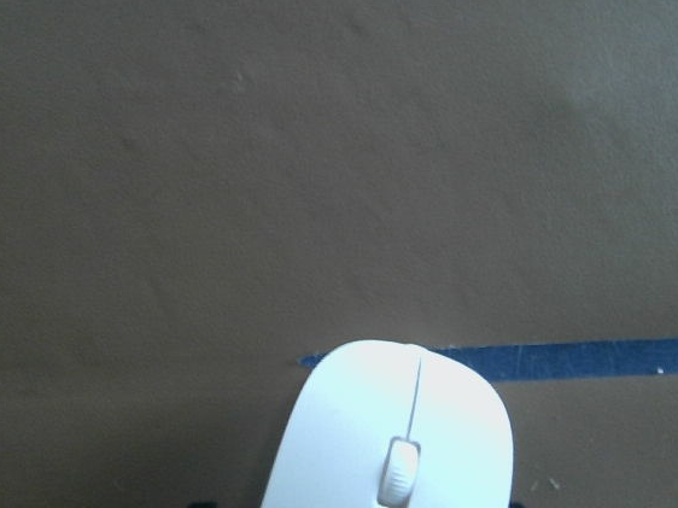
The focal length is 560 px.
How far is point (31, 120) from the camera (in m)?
0.149
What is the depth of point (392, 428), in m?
0.127
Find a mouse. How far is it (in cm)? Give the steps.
Pixel: (396, 426)
Edges: (287, 424), (509, 424)
Apparent size = 509 - 287 = 222 px
Actual size ≈ 5.1 cm
Depth = focal length * actual size / apparent size = 560 * 5.1 / 222 = 12.9 cm
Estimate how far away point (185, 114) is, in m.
0.150
